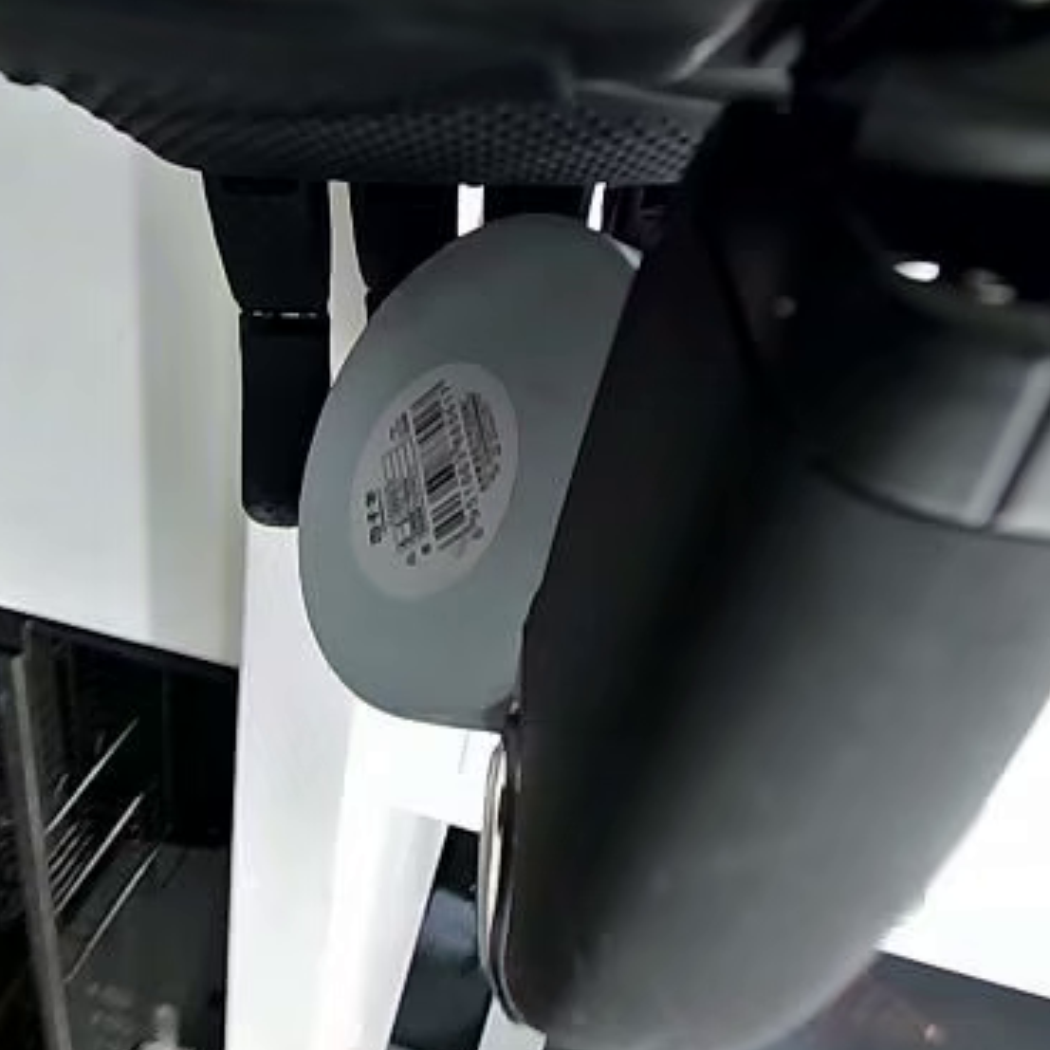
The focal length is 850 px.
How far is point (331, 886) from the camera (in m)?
0.301
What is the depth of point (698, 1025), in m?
0.064
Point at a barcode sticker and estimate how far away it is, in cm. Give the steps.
Position in the image: (439, 465)
Edges: (396, 596), (473, 364)
Size in pixels = sqrt((473 - 396)^2 + (596 - 364)^2) = 244 px
Physical size ≈ 3.1 cm
Depth = focal length * physical size / size in pixels = 850 * 3.1 / 244 = 10.8 cm
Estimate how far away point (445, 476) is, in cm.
10.4
